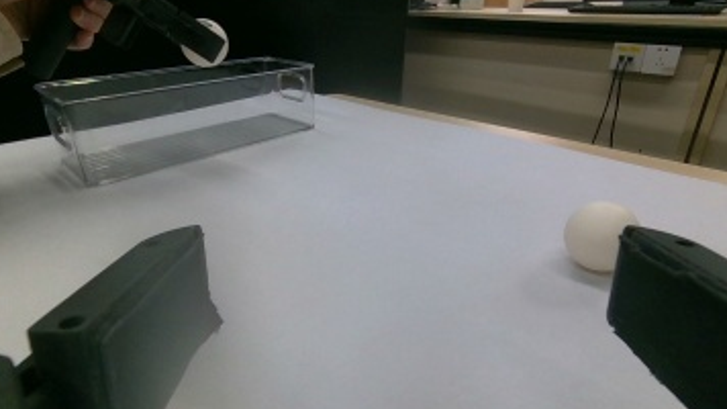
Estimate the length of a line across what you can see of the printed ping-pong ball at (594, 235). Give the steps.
True span ≈ 3.8 cm
Opposite edges: (580, 265), (611, 203)
Span in the image = √((611 - 580)² + (265 - 203)²) = 69 px
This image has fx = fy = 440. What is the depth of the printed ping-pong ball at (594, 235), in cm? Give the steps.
Depth = focal length × true span / span in the image = 440 × 3.8 / 69 = 24.2 cm
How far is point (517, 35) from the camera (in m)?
1.51
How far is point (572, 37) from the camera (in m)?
1.39
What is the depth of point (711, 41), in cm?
115.9
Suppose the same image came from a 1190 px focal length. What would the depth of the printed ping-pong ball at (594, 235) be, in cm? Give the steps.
Depth = focal length × true span / span in the image = 1190 × 3.8 / 69 = 65.5 cm
